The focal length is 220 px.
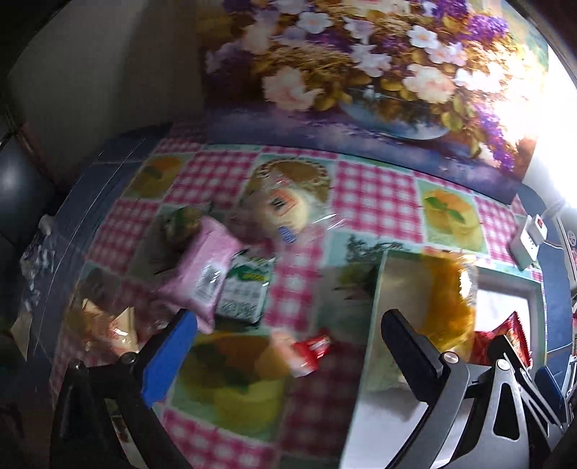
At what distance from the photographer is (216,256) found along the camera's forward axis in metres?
0.203

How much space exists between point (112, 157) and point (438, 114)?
0.698 metres

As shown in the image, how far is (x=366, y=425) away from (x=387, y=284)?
0.484 ft

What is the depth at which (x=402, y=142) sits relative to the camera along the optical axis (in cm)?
27.3

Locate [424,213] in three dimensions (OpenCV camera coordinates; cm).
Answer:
(18.7, -4.7, 25.8)

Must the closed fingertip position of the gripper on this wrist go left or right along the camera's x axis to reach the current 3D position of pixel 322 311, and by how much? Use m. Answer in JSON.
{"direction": "right", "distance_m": 0.035}

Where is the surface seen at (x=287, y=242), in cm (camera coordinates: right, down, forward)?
(0.0, -0.5, 21.3)

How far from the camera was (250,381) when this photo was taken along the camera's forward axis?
0.181 meters

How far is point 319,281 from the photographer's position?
0.226 m

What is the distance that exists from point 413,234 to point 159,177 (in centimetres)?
40.5

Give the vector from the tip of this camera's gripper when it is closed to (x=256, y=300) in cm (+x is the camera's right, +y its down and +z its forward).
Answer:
(-2.8, 1.3, 6.6)

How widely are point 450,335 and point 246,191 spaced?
29.3cm

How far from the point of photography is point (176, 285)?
0.578 ft

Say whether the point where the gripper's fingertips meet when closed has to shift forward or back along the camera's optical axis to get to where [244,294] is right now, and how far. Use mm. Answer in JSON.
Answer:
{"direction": "forward", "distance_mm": 68}

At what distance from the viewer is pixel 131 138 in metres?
0.439

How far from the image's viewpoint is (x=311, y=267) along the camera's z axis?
0.765 feet

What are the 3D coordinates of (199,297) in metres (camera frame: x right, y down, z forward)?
(-0.078, 0.044, 0.182)

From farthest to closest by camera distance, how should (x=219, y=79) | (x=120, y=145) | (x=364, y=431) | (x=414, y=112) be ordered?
(x=120, y=145)
(x=219, y=79)
(x=414, y=112)
(x=364, y=431)

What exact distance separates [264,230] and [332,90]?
22.2 centimetres

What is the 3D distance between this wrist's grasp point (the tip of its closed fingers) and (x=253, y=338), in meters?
0.095

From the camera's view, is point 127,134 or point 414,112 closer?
point 414,112

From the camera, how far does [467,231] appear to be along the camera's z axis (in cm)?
24.0

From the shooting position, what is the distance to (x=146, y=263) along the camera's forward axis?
0.249 metres

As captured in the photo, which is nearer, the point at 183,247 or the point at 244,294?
the point at 244,294

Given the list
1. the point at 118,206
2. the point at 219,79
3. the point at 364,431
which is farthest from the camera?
the point at 118,206

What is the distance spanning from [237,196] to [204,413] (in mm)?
267
